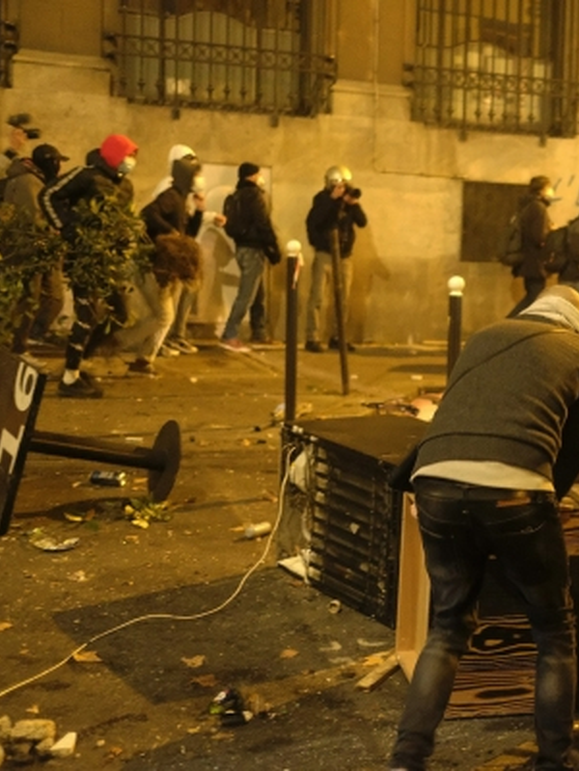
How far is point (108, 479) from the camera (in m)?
8.797
